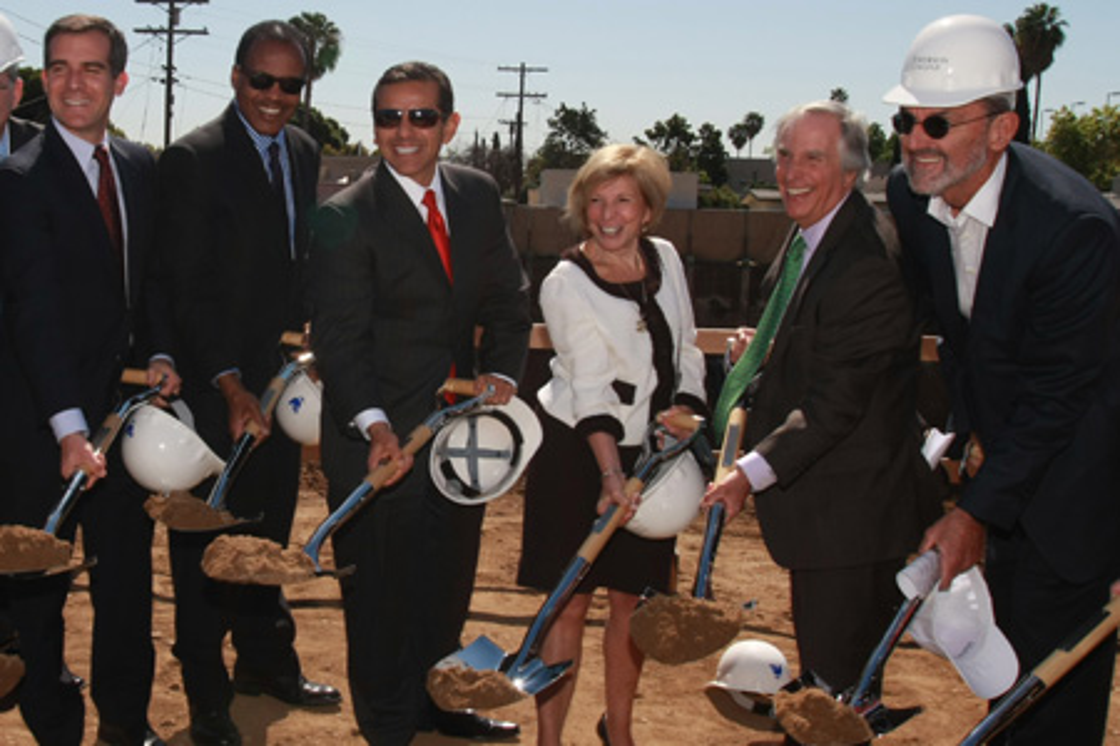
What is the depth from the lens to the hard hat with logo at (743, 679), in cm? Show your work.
Edges: (760, 639), (740, 725)
True span parallel to the image plane ≈ 29.9 cm
Span in pixels = √((760 − 740)² + (725 − 639)²) = 88 px
Focal length ≈ 1380 px
Distance from the camera = focal length × true span / span in pixels = 1380 × 29.9 / 88 = 468.9 cm
